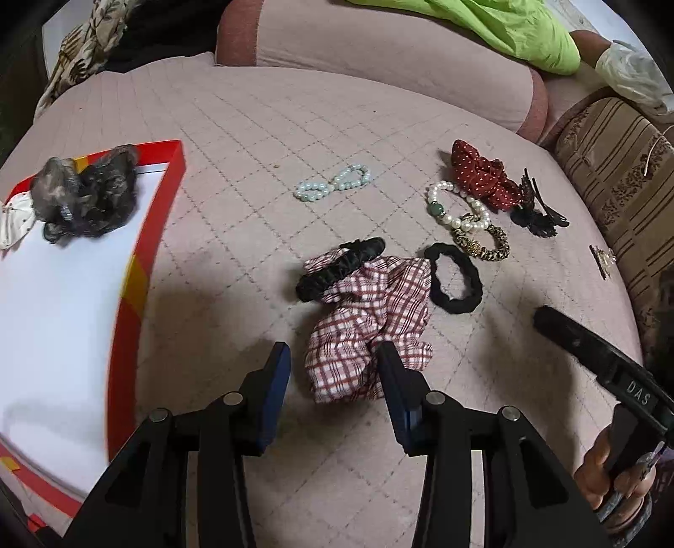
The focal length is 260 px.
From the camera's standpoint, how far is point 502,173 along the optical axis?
0.24 meters

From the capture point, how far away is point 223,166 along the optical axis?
0.19 metres

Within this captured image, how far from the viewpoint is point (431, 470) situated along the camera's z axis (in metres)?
0.05

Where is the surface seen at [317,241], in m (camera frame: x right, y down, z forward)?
(-0.012, -0.027, 0.174)

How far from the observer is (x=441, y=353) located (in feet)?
0.50

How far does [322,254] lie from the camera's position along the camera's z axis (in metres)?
0.17

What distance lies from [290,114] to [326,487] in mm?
332

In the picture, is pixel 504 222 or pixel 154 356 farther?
pixel 504 222

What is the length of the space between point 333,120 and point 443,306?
232 millimetres

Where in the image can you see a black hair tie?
[455,278]

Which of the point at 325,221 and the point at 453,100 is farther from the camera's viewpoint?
the point at 453,100

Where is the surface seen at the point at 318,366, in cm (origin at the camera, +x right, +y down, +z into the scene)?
(-0.8, 3.8, 11.2)

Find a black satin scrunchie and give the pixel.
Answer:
[337, 269]

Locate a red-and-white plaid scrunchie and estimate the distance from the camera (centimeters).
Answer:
(371, 320), 12.5 centimeters

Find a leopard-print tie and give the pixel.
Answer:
(484,244)

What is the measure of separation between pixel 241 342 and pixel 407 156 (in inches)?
9.50

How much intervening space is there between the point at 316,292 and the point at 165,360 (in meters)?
0.09

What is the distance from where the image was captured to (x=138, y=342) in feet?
0.38

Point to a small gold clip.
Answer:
[602,257]

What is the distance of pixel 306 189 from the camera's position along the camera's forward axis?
0.634 feet

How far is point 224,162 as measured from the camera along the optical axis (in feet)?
0.64

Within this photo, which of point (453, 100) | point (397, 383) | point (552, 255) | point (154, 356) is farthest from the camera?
point (453, 100)

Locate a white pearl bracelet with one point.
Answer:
[458, 207]
